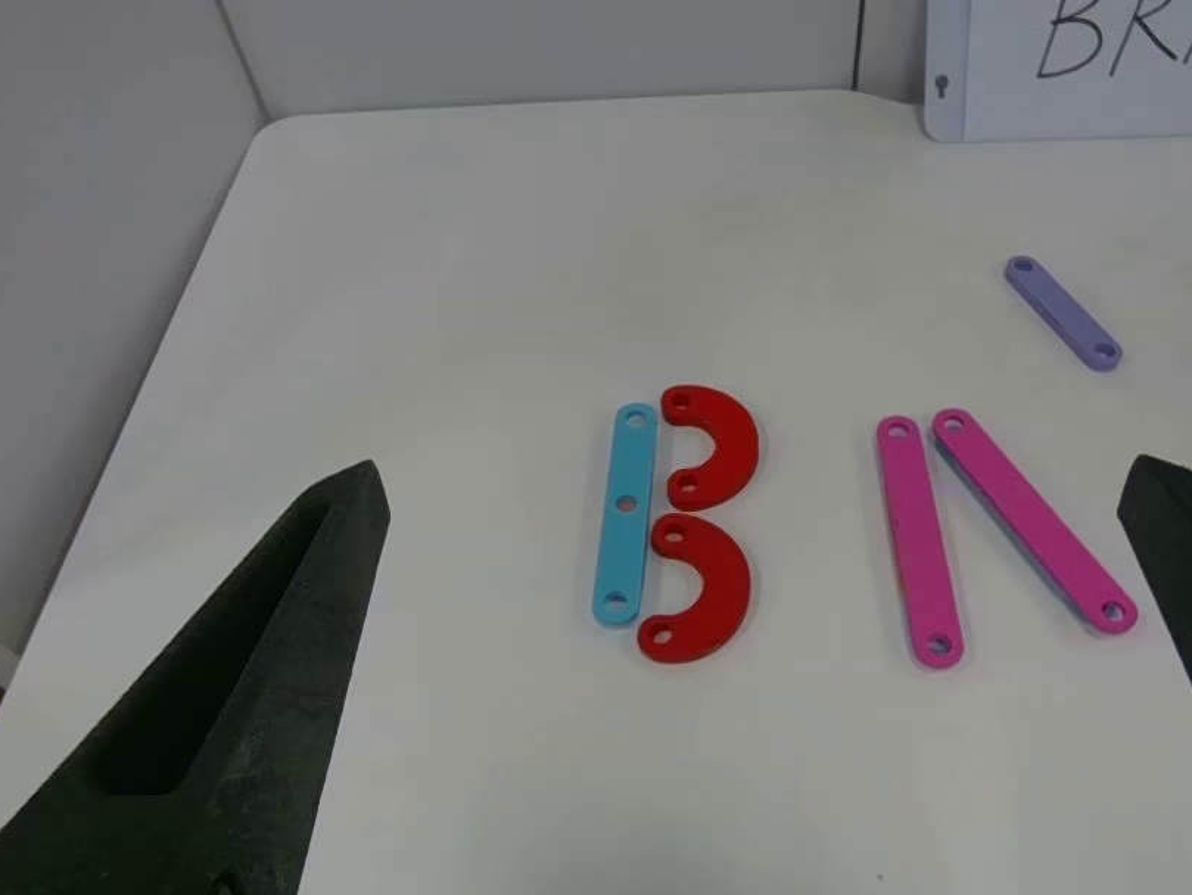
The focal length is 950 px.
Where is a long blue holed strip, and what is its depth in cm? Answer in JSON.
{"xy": [637, 422], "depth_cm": 44.3}
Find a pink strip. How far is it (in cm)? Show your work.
Location: (984, 466)
Opposite edges: (938, 413), (1126, 630)
Size in pixels = sqrt((1126 - 938)^2 + (630 - 413)^2) = 287 px
True size ≈ 12.8 cm
Depth = focal length * true size / size in pixels = 950 * 12.8 / 287 = 42.4 cm
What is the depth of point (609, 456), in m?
0.444
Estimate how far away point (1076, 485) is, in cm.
41.8
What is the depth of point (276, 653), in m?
0.088
